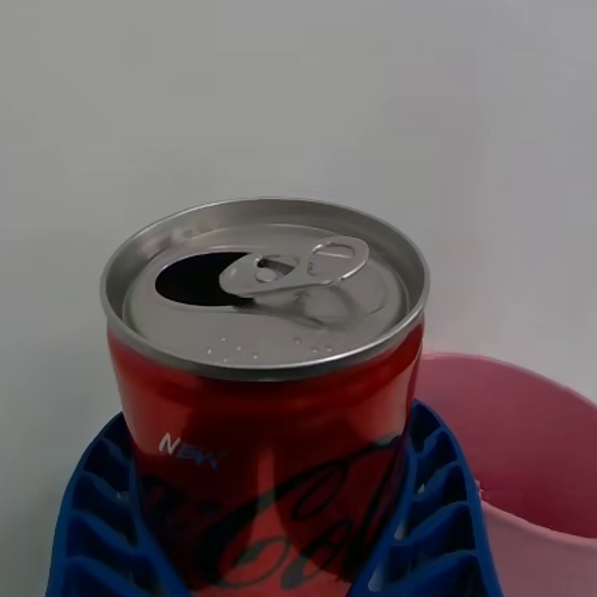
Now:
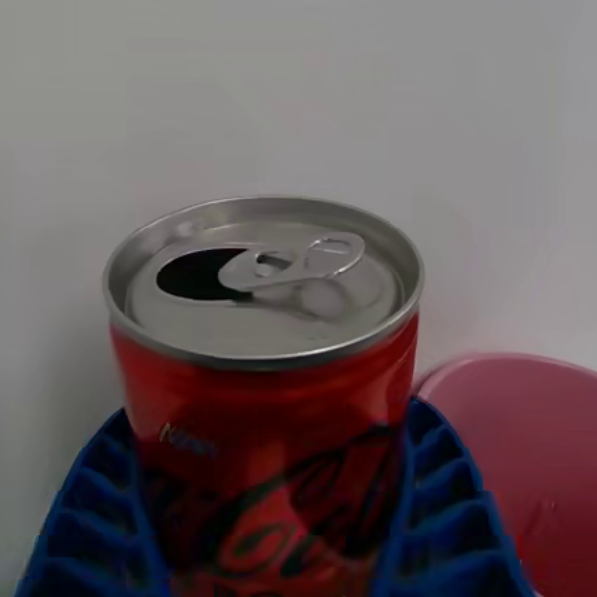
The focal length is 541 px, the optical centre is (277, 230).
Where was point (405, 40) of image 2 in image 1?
[388, 109]
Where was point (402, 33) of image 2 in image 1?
[387, 104]
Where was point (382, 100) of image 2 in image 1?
[372, 147]
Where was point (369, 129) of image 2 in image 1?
[363, 166]
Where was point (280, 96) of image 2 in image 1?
[306, 140]
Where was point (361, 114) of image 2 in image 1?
[358, 155]
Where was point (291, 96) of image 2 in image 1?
[313, 140]
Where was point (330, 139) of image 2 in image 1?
[336, 170]
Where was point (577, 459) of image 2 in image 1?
[518, 440]
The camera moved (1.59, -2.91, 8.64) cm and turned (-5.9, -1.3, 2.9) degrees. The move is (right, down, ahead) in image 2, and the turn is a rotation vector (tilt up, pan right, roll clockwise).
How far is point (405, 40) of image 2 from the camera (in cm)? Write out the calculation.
In image 1: (388, 109)
Lens distortion: small
With the camera's turn undone = (388, 109) rotated by (5.9, 1.3, -2.9) degrees = (396, 42)
Parallax in x = 396 − 405 = -9 px, too small to triangulate
Depth by eye ≈ 18.5 cm
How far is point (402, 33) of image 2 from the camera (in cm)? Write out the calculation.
In image 1: (387, 104)
Lens distortion: small
With the camera's turn undone = (387, 104) rotated by (5.9, 1.3, -2.9) degrees = (395, 37)
Parallax in x = 395 − 402 = -7 px, too small to triangulate
Depth by eye ≈ 18.4 cm
